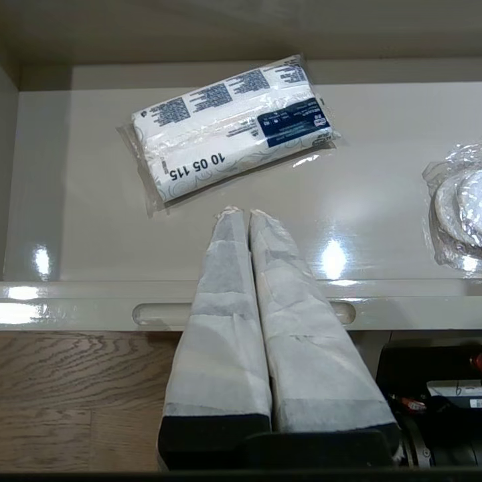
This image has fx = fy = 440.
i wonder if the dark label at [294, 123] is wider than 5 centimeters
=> no
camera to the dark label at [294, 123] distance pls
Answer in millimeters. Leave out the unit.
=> 438
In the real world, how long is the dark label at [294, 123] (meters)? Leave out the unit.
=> 0.066
